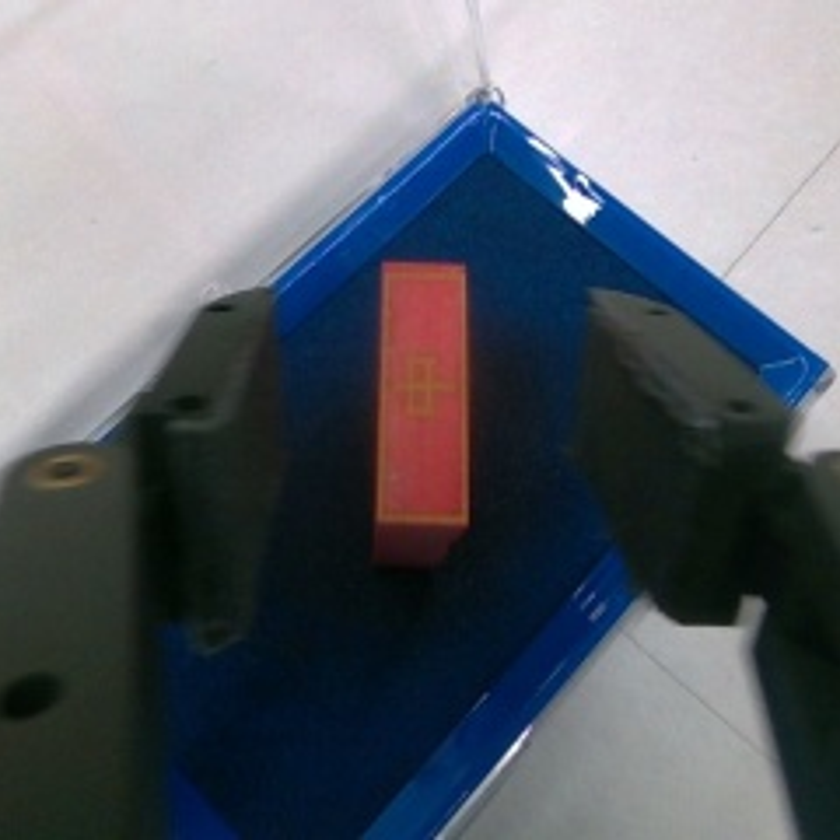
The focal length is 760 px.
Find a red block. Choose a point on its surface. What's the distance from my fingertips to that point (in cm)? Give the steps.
Where the fingertips would meet: pixel (411, 387), depth ≈ 10.8 cm
Red block: pixel (421, 502), depth ≈ 9.7 cm
Ahead = object depth - fingertip depth = 9.7 - 10.8 = -1.1 cm
Right of the fingertips ≈ 0.1 cm
Down from the fingertips ≈ 1.5 cm
Straight-line distance = sqrt(ahead^2 + right^2 + down^2) = sqrt((-1.1)^2 + 0.1^2 + 1.5^2) = 1.9 cm
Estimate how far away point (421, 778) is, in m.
0.11
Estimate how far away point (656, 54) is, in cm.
17.3
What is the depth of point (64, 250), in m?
0.16
